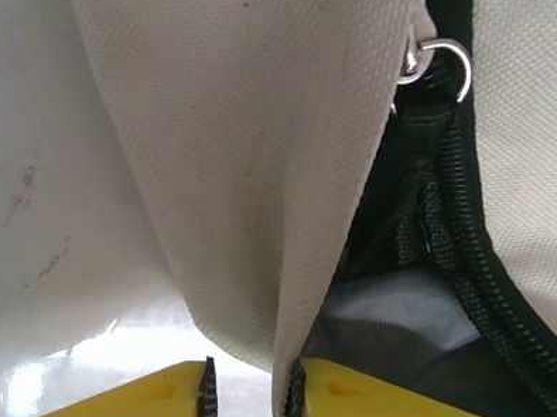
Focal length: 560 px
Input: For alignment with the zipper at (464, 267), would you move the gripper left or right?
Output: Right
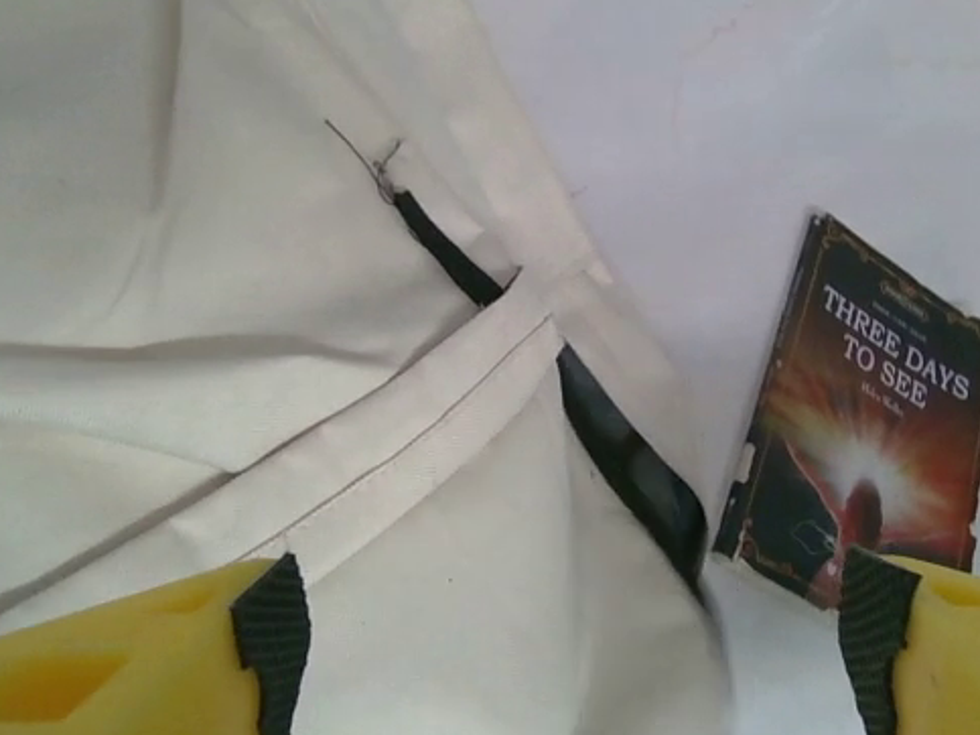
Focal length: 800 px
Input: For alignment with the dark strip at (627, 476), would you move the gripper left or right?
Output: Right
